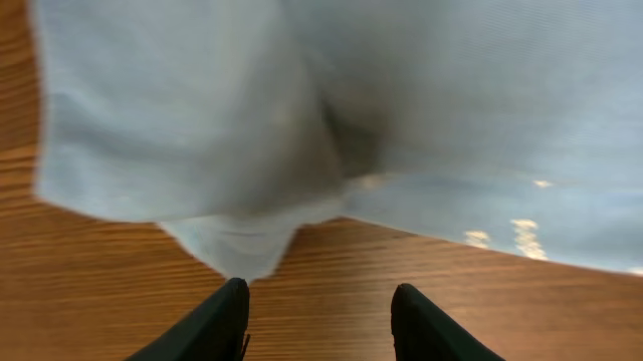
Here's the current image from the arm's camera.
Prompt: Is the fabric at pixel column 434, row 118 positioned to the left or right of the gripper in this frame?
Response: right

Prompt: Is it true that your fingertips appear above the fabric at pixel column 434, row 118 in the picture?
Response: no

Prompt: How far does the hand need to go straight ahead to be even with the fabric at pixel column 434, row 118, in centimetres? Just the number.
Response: 6.9

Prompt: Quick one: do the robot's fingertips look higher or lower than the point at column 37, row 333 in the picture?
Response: higher

